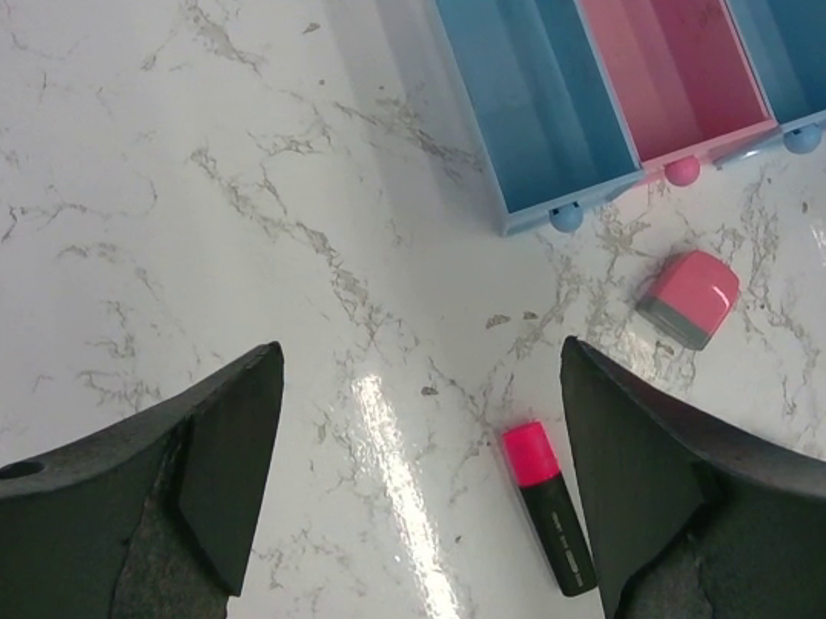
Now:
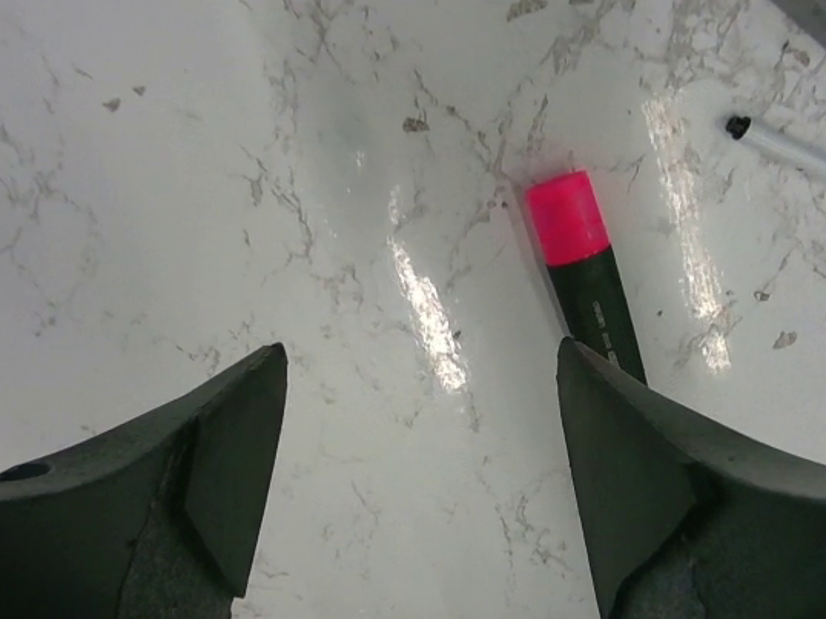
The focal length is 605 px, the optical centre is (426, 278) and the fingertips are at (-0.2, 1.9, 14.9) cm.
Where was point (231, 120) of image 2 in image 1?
[309, 386]
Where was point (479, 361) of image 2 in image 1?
[474, 560]
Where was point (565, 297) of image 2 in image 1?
[533, 509]
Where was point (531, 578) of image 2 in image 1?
out of view
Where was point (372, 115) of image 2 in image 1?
[401, 385]
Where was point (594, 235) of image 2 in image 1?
[549, 464]
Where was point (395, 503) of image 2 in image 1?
out of view
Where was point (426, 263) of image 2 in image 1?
[435, 484]
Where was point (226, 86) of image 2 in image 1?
[308, 365]
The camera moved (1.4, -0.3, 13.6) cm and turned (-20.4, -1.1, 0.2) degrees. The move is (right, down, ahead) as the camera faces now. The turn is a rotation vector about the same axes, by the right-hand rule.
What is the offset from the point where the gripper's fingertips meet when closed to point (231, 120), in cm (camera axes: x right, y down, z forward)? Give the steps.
In image 1: (309, 386)
Lens distortion: small
Without the rotation = (309, 386) rotated by (20.4, 1.1, -0.2) degrees = (321, 169)
Disparity in x = 321 − 231 = 90 px
Pixels from centre = 321 − 426 = -105 px
Depth = (focal length × move right − pixels from centre × move ahead) / disparity = (605 × 1.4 − (-105) × 13.6) / 90 = (847 − (-1428)) / 90 = 2275 / 90 = 25.3 cm
Right of the camera = (x − centre x) × depth / focal length = (231 − 426) × 25.3 / 605 = -8.2 cm
Down from the camera = (y − centre y) × depth / focal length = (120 − 278) × 25.3 / 605 = -6.6 cm
Offset = (right, down, depth) − fingertips = (-8.2, -6.6, 25.3) − (-0.2, 1.9, 14.9) = (-8.0, -8.5, 10.4) cm
If I closed now, would that point be between the fingertips? no
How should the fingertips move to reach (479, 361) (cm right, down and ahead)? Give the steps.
In image 1: (474, 560)
Lens distortion: small, but the shift is too small to rely on once the turn is undone
Estimated depth ≈ 27.6 cm
Right of the camera = (x − centre x) × depth / focal length = (479 − 426) × 27.6 / 605 = 2.4 cm
Down from the camera = (y − centre y) × depth / focal length = (361 − 278) × 27.6 / 605 = 3.8 cm
Offset = (right, down, depth) − fingertips = (2.4, 3.8, 27.6) − (-0.2, 1.9, 14.9) = (2.6, 1.9, 12.7) cm
If I closed now, would that point be between the fingertips? no
